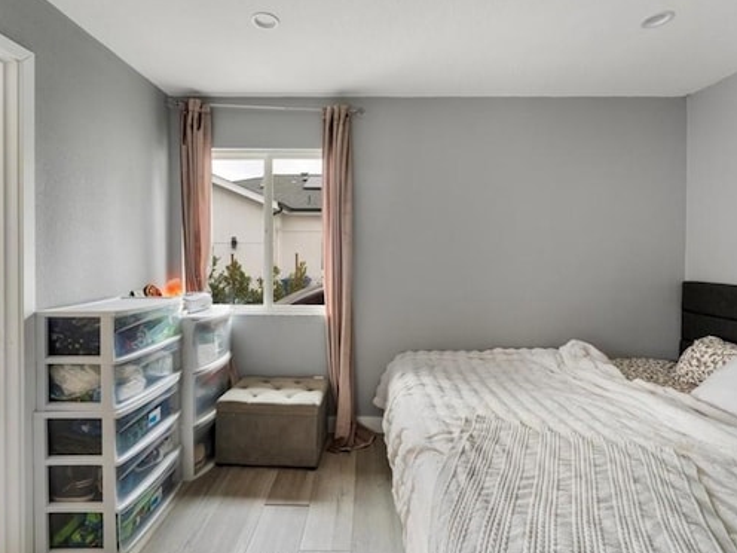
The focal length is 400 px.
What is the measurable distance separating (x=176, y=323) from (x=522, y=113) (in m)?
2.82

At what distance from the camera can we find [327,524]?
80.3 inches

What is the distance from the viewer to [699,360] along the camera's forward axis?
97.0 inches

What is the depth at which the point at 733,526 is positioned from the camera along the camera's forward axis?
1.09 metres

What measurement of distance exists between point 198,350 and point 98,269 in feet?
2.36

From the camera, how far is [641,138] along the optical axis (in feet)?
9.69

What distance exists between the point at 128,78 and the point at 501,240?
9.07 ft

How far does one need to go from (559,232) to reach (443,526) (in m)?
2.47

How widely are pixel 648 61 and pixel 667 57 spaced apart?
9cm

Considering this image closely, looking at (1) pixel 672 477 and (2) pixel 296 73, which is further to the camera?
(2) pixel 296 73

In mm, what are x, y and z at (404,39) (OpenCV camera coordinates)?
(199, -1304, 2126)

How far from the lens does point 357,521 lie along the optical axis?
2063 millimetres

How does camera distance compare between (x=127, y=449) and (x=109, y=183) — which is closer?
(x=127, y=449)

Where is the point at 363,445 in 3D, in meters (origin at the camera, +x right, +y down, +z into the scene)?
(-0.04, 1.19, 2.86)

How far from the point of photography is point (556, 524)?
1.09 m

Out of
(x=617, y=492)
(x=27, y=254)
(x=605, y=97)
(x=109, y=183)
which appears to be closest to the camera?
(x=617, y=492)

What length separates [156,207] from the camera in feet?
9.30

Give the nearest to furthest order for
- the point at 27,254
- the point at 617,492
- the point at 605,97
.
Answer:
the point at 617,492 < the point at 27,254 < the point at 605,97

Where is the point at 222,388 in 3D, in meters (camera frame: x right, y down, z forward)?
(-1.05, 0.80, 2.85)

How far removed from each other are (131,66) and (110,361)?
1889 millimetres

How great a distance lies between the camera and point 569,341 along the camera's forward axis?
2954 mm

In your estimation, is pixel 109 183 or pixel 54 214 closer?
pixel 54 214

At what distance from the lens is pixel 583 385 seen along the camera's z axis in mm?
2277
